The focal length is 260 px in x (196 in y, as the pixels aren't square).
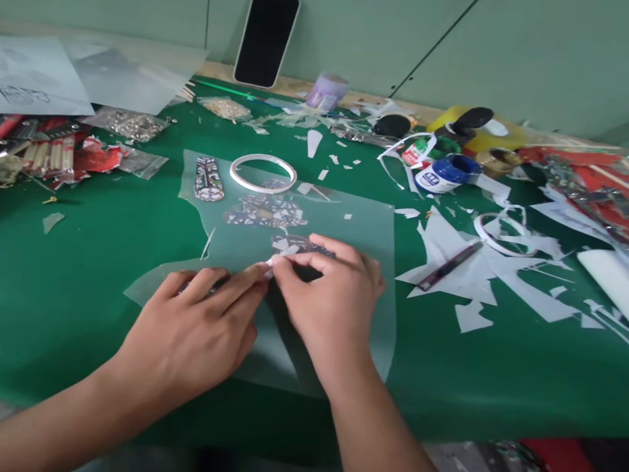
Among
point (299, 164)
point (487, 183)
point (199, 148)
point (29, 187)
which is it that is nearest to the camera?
point (29, 187)

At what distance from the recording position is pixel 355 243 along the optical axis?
13.09 inches

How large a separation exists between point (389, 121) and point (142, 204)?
1.477 ft

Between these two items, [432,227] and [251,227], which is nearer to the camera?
[251,227]

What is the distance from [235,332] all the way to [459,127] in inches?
20.58

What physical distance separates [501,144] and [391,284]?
0.419 m

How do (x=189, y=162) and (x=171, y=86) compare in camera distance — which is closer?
(x=189, y=162)

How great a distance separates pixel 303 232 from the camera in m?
0.307

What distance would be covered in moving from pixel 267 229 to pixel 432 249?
20.9cm

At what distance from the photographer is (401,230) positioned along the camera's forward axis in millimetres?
377

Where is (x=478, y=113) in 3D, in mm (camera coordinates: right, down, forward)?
(228, -242, 467)

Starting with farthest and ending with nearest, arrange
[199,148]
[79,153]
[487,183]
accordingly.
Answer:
1. [487,183]
2. [199,148]
3. [79,153]

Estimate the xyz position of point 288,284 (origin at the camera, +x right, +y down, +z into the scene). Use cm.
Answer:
(-2.3, 5.5, 22.6)

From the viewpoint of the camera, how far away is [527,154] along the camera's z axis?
24.80 inches

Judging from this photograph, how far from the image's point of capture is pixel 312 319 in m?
0.207

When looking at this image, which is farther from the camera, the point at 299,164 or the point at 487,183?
the point at 487,183

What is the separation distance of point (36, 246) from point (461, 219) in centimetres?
51.6

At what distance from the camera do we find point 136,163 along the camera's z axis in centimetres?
25.2

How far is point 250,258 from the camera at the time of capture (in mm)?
257

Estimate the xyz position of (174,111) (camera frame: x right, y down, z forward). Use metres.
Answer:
(-0.201, -0.246, 0.330)

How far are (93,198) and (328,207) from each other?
10.82 inches

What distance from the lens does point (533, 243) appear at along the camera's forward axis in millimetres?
462

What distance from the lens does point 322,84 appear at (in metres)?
0.433
